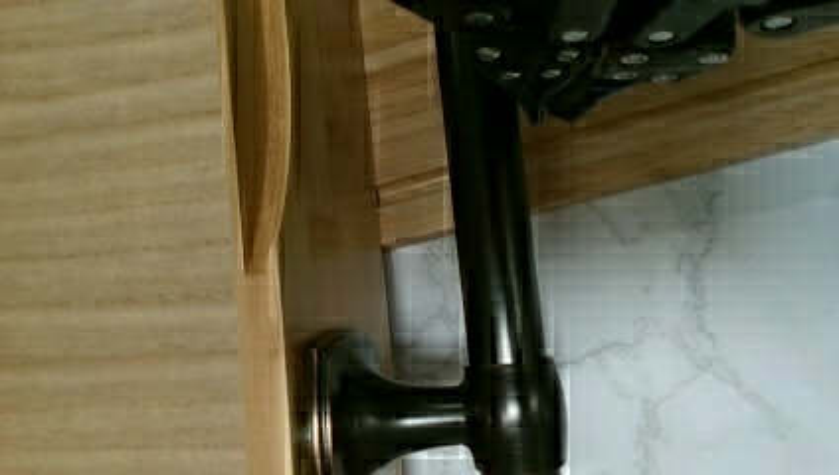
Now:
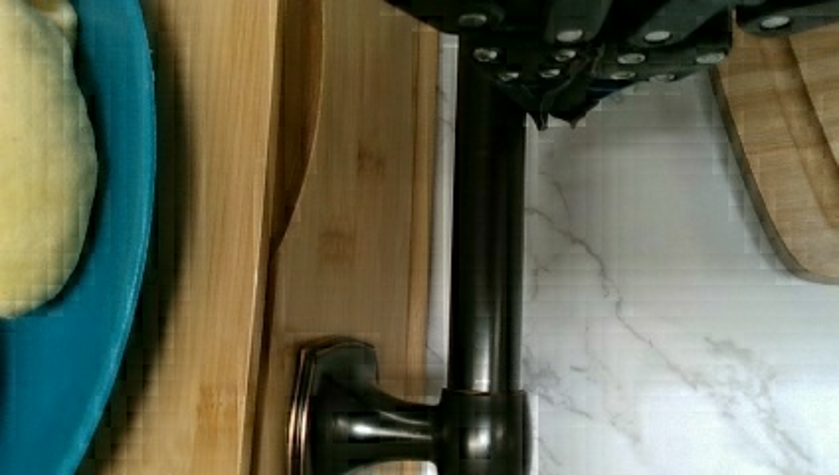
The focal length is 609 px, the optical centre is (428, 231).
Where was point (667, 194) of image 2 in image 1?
[125, 221]
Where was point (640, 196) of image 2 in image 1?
[106, 225]
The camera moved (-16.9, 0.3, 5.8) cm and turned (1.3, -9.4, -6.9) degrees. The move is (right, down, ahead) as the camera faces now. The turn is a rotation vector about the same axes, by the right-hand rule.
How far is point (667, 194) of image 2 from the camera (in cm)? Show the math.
Match in image 1: (125, 221)
Lens distortion: small
With the camera's turn undone = (125, 221) rotated by (-1.3, 9.4, 6.9) degrees = (243, 207)
Parallax in x = 243 − 667 = -424 px
Pixels from centre = 243 − 428 = -185 px
Depth = (focal length × move right − pixels from centre × move ahead) ÷ parallax = (609 × (-16.9) − (-185) × 5.8) ÷ (-424) = (-10292.1 − (-1073)) ÷ (-424) = -9219.1 ÷ (-424) = 21.7 cm
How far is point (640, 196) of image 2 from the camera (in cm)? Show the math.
Match in image 1: (106, 225)
Lens distortion: small
With the camera's turn undone = (106, 225) rotated by (-1.3, 9.4, 6.9) degrees = (227, 209)
Parallax in x = 227 − 640 = -413 px
Pixels from centre = 227 − 428 = -201 px
Depth = (focal length × move right − pixels from centre × move ahead) ÷ parallax = (609 × (-16.9) − (-201) × 5.8) ÷ (-413) = (-10292.1 − (-1165.8)) ÷ (-413) = -9126.3 ÷ (-413) = 22.1 cm
